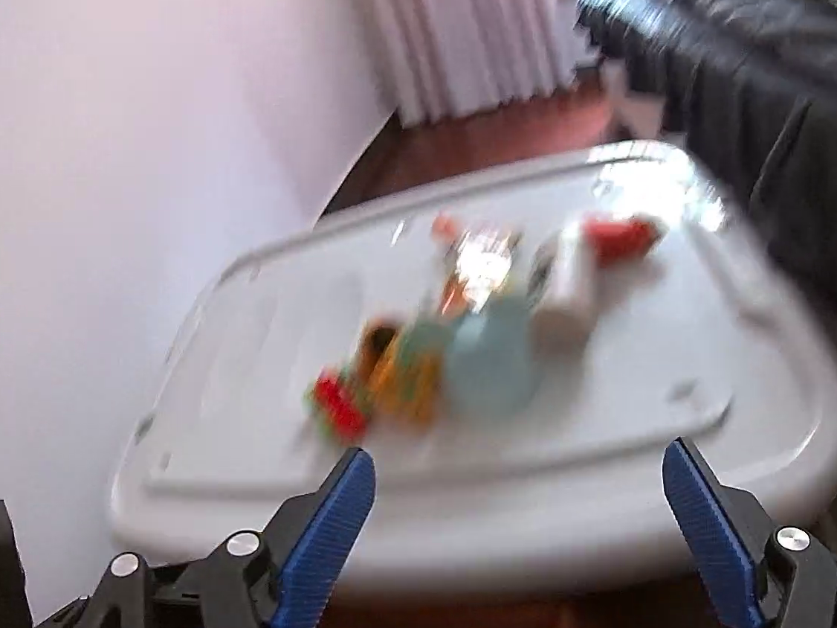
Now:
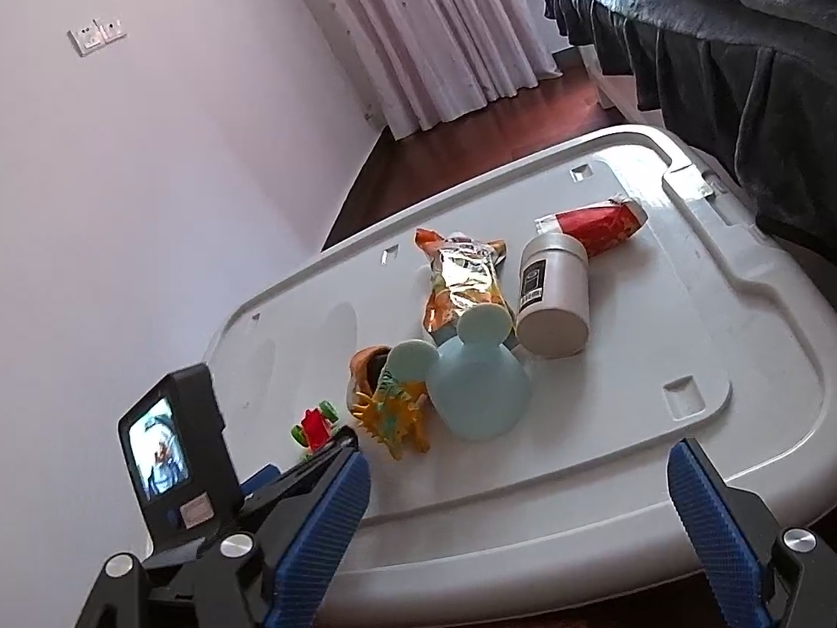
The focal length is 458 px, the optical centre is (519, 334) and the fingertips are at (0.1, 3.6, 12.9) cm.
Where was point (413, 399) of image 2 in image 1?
[424, 376]
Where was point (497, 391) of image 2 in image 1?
[506, 378]
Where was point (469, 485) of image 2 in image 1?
[471, 464]
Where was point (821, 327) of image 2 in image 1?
[816, 356]
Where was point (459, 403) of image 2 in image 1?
[469, 385]
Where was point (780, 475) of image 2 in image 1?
[768, 486]
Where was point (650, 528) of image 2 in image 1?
[646, 520]
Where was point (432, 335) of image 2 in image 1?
[450, 318]
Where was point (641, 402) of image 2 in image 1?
[641, 402]
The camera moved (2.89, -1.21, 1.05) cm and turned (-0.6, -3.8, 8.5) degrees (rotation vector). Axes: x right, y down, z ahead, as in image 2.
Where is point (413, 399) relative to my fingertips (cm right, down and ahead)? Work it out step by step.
In image 1: (424, 376)
Lens distortion: small
Without the rotation = (424, 376) rotated by (0.6, 3.8, -8.5) degrees = (462, 382)
Shift in x = 462 - 413 = 49 px
Pixels from centre = 462 - 519 = -57 px
Depth = (focal length * move right - pixels from centre * move ahead) / shift = (458 * 2.89 - (-57) * 1.05) / 49 = (1323.62 - (-59.85)) / 49 = 1383.47 / 49 = 28.2 cm
Right of the camera ~ -6.7 cm
Down from the camera ~ 4.1 cm
From the fingertips = (right, down, depth) - fingertips = (-6.7, 4.1, 28.2) - (0.1, 3.6, 12.9) = (-6.8, 0.5, 15.3) cm
Between the fingers? no
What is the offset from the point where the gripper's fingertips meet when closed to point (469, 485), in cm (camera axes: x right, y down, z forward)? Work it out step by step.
In image 1: (471, 464)
Lens distortion: small
Without the rotation = (471, 464) rotated by (0.6, 3.8, -8.5) degrees = (521, 462)
Shift in x = 521 - 469 = 52 px
Pixels from centre = 521 - 519 = 2 px
Depth = (focal length * move right - pixels from centre * move ahead) / shift = (458 * 2.89 - 2 * 1.05) / 52 = (1323.62 - 2.1) / 52 = 1321.52 / 52 = 25.4 cm
Right of the camera ~ -2.9 cm
Down from the camera ~ 8.7 cm
From the fingertips = (right, down, depth) - fingertips = (-2.9, 8.7, 25.4) - (0.1, 3.6, 12.9) = (-3.0, 5.1, 12.5) cm
Between the fingers? no
